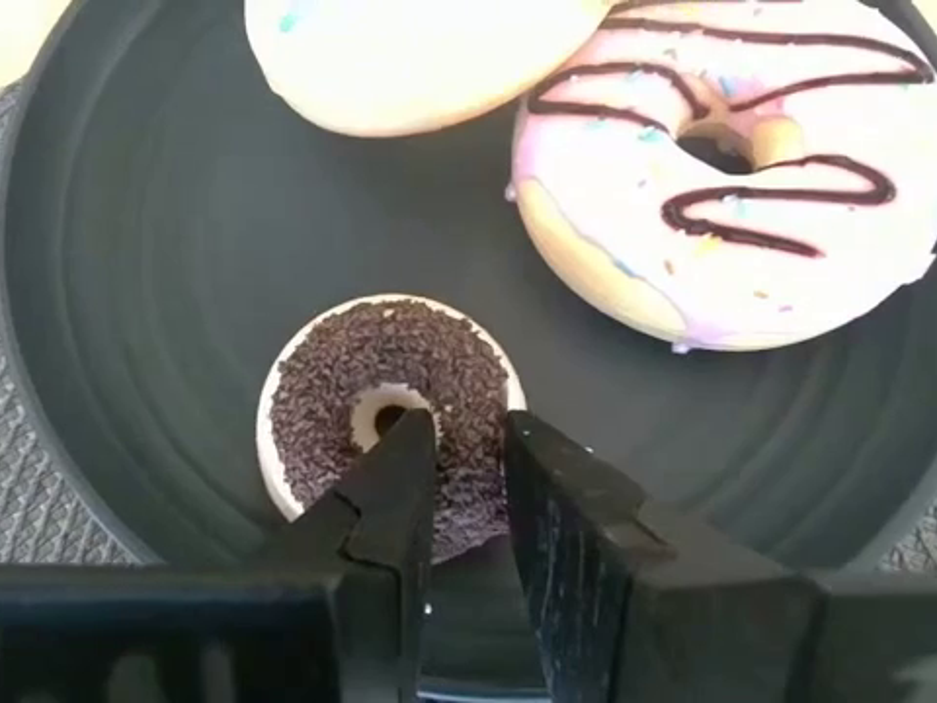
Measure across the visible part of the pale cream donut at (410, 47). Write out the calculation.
Real span: about 5.7 cm
Edge pixels: (260, 68), (555, 68)
Span in pixels = 555 - 260 = 295 px
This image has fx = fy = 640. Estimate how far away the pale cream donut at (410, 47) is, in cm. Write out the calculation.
Distance = focal length * real span / span in pixels = 640 * 5.7 / 295 = 12.4 cm
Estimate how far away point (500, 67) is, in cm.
11.5
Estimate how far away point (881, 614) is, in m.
0.036
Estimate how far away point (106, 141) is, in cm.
14.5
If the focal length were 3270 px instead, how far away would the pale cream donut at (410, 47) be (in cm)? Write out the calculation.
Distance = focal length * real span / span in pixels = 3270 * 5.7 / 295 = 63.2 cm
